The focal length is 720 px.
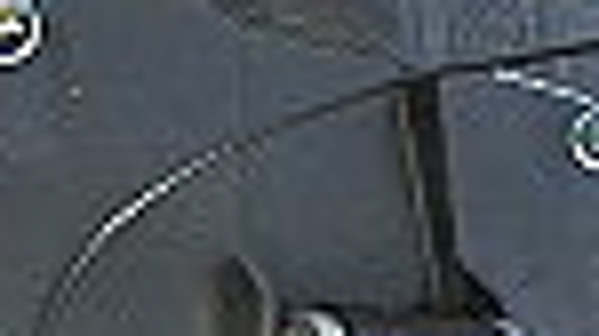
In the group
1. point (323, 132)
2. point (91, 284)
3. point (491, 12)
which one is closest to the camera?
point (91, 284)

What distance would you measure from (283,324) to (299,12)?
552mm

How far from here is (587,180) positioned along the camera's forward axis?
69.6cm

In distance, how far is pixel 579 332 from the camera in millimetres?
623

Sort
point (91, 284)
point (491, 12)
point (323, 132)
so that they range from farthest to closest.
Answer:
point (491, 12), point (323, 132), point (91, 284)

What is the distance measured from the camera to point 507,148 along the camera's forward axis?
661 mm

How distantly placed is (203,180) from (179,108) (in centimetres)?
5.5

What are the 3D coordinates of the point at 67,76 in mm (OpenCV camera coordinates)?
(-152, -59, 482)

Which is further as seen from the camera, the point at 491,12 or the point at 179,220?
the point at 491,12

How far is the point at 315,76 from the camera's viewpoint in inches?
25.25

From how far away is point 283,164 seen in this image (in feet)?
1.90

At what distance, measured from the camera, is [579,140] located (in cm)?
69.7

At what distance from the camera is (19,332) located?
40.8cm

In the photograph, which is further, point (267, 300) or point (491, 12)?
point (491, 12)

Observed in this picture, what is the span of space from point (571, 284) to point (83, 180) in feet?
1.42

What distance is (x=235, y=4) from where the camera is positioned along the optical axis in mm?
875

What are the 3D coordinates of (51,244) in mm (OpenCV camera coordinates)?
(-152, 47, 436)

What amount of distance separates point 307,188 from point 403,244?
0.10m

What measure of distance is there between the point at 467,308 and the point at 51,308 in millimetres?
323

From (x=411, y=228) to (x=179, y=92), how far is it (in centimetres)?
22.9

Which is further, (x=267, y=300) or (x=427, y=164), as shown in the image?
(x=427, y=164)

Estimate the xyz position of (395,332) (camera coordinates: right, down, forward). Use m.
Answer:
(0.060, 0.102, 0.438)

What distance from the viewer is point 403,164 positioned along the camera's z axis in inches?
25.26
